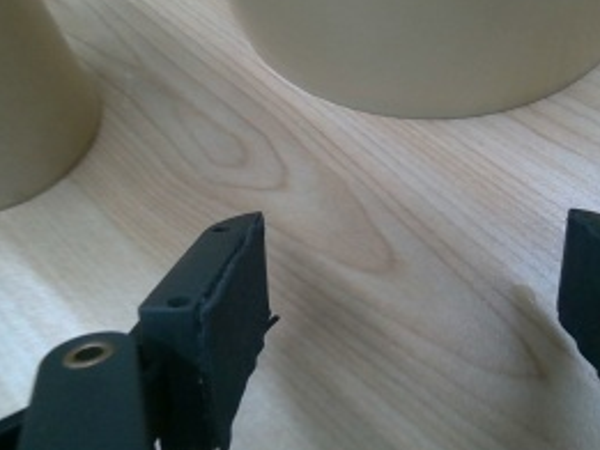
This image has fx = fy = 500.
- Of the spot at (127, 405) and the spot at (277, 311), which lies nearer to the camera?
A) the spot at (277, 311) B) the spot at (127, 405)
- B
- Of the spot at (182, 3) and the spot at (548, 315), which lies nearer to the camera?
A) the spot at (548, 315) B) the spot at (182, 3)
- A
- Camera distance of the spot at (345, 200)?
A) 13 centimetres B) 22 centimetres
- A
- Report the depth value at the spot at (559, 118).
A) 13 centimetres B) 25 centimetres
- A
